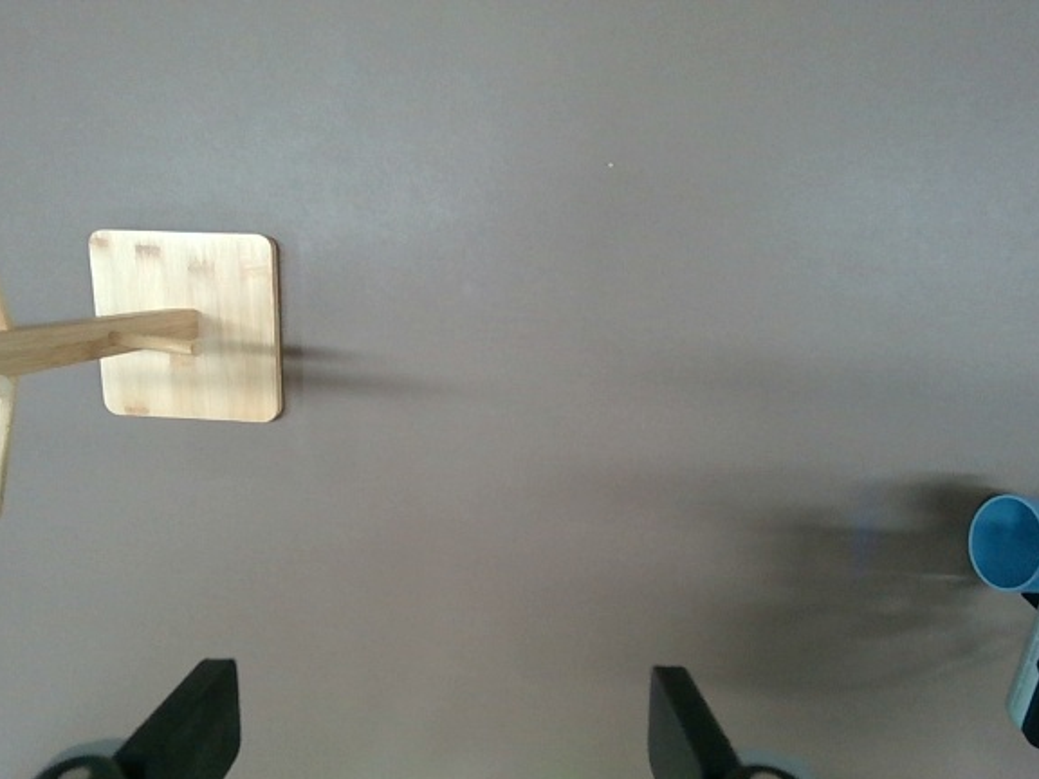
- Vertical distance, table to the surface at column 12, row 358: 23.0 cm
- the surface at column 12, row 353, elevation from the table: 22.9 cm
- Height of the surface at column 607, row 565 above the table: 0.0 cm
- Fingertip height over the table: 44.4 cm
